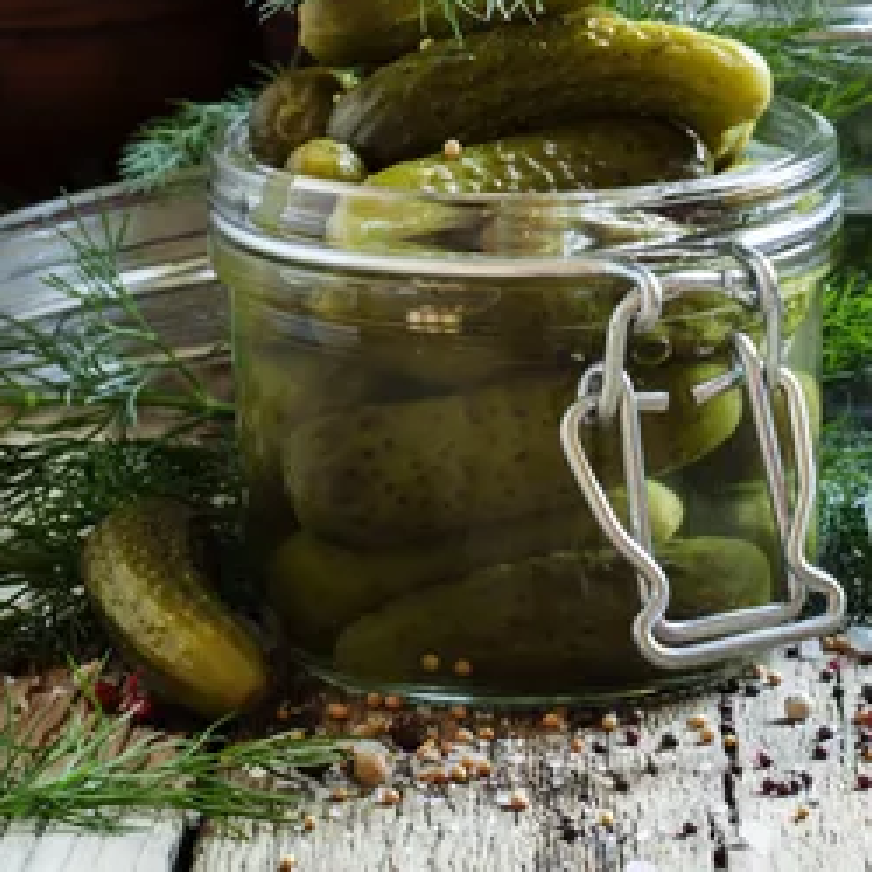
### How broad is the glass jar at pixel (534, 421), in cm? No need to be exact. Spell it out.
nine centimetres

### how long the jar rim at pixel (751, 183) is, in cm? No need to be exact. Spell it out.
eleven centimetres

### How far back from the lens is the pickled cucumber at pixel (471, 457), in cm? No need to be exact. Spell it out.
eighty-one centimetres

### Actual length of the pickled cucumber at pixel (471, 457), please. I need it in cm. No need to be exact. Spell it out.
seven centimetres

